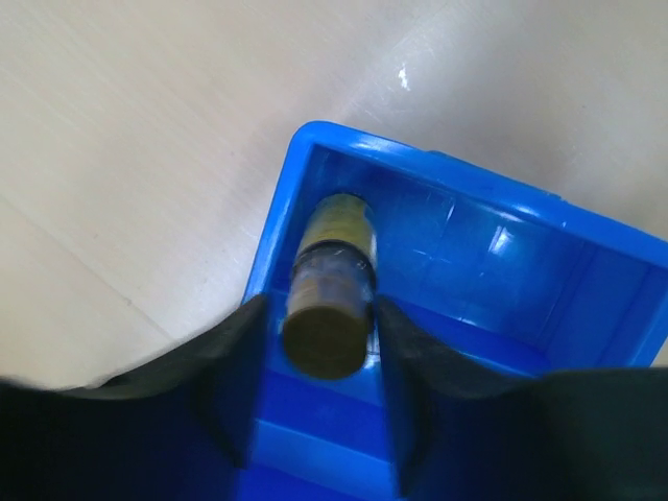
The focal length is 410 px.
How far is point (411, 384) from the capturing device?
79 mm

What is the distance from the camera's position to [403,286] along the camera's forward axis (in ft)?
0.91

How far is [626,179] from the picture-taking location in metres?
0.26

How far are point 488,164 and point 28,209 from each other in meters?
0.31

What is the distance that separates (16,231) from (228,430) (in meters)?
0.28

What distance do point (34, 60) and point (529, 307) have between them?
1.183ft

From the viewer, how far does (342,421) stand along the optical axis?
0.27 metres

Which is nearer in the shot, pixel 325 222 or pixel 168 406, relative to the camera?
pixel 168 406

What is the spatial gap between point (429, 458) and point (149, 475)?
0.143 ft

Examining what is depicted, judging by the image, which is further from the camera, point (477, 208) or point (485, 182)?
point (477, 208)

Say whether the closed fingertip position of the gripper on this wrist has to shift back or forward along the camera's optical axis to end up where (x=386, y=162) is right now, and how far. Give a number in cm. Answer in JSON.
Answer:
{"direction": "forward", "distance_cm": 3.2}

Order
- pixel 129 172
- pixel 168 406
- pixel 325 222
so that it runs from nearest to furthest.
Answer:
pixel 168 406 → pixel 325 222 → pixel 129 172

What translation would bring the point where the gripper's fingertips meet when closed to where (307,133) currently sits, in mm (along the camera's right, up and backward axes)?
(-7, 71, -30)

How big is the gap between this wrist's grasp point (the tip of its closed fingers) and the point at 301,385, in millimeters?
158

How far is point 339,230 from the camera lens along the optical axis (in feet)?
0.53

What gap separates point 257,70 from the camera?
0.25 m

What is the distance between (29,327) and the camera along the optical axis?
30.2cm

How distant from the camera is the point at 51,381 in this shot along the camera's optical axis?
313 millimetres

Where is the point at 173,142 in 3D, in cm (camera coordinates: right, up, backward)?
(-10.6, 7.4, -26.5)

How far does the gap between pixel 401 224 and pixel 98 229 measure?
0.682ft

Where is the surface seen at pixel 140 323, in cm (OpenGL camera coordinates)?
(-14.4, -4.9, -29.7)

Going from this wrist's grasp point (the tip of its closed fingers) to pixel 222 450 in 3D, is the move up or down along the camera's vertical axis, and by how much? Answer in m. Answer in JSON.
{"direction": "down", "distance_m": 0.027}

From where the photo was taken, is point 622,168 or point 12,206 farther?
point 12,206

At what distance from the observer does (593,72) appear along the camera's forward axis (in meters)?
0.24

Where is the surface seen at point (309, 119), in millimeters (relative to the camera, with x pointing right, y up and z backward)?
(-17, 86, -257)

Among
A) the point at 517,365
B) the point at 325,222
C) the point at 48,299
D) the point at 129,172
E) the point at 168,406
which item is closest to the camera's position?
the point at 168,406

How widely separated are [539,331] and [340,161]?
176 millimetres
